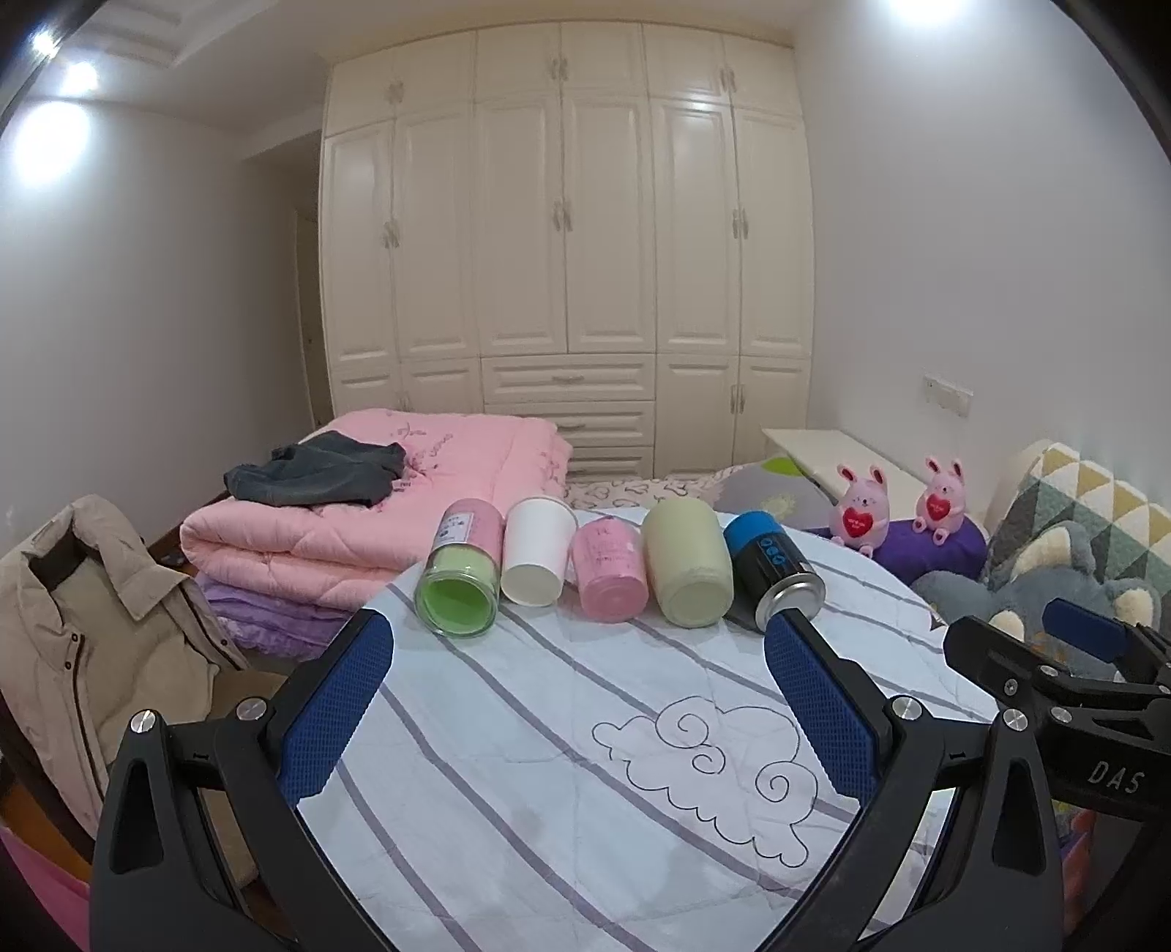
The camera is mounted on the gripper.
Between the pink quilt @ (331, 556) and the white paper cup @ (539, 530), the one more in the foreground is the white paper cup.
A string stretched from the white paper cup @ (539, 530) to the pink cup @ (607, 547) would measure 2.6 inches.
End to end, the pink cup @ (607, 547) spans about 3.5 inches.
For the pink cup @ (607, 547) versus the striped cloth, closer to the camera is the striped cloth.
